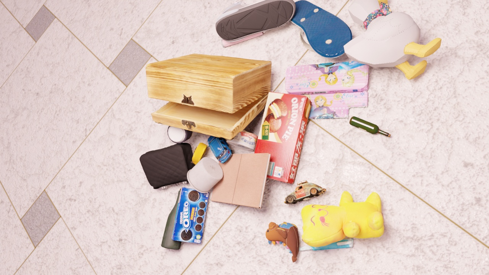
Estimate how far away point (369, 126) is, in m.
0.89
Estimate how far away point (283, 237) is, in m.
0.86
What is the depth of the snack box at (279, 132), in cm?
95.7
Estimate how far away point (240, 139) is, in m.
0.98
